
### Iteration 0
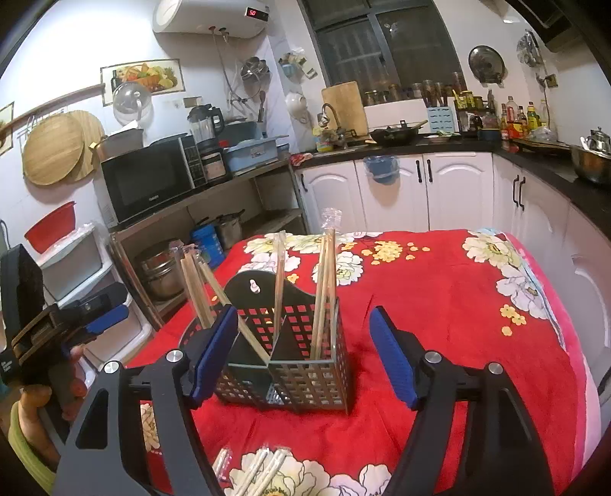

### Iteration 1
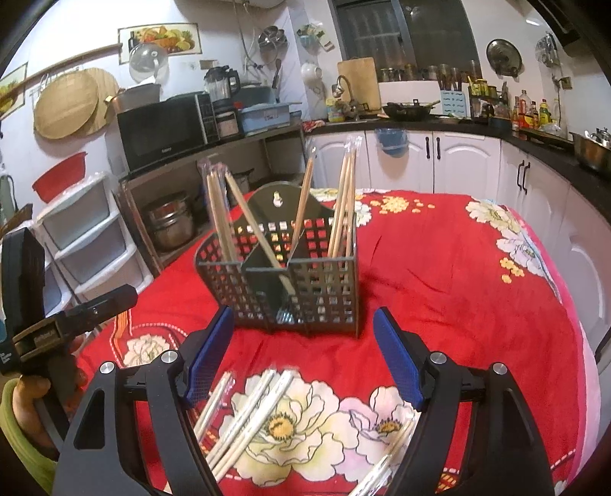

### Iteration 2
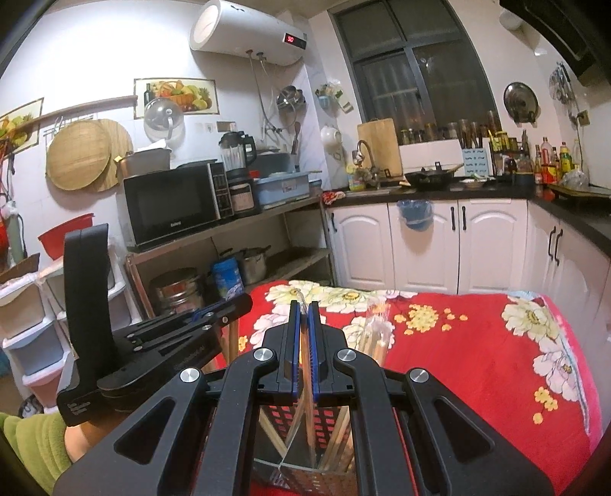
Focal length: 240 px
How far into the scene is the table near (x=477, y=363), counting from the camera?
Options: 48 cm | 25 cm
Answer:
25 cm
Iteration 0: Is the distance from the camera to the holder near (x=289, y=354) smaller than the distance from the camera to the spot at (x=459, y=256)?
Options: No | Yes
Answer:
Yes
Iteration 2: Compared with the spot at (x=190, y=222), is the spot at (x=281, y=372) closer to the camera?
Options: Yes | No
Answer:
Yes
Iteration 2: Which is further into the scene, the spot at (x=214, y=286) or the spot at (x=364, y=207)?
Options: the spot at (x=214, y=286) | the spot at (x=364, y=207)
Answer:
the spot at (x=364, y=207)
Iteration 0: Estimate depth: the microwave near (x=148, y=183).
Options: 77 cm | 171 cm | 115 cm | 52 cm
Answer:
77 cm
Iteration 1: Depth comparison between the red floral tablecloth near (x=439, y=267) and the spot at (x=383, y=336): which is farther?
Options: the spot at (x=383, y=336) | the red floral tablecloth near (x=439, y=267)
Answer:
the red floral tablecloth near (x=439, y=267)
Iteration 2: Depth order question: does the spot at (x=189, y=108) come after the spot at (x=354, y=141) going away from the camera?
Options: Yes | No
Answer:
No
